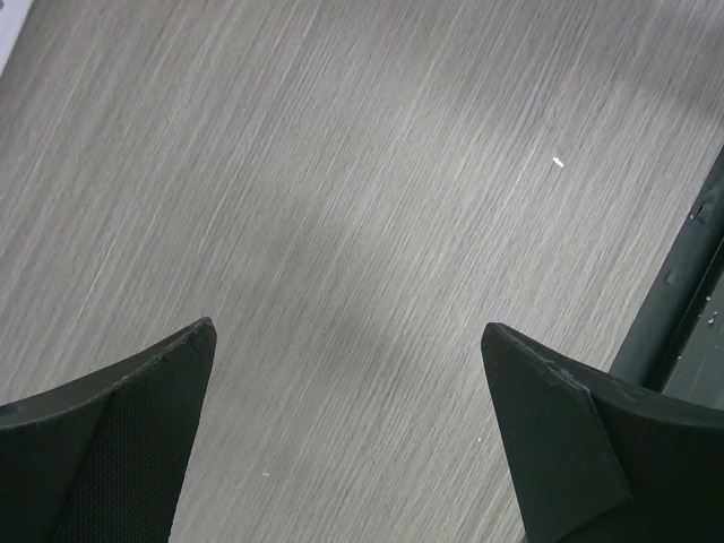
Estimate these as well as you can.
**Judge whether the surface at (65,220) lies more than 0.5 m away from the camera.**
no

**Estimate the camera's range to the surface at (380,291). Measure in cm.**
29.2 cm

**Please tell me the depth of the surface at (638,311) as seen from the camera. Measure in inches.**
11.8 in

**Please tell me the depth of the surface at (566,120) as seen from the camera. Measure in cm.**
29.5 cm

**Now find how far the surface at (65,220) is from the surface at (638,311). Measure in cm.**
38.5 cm

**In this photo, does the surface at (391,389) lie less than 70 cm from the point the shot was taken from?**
yes

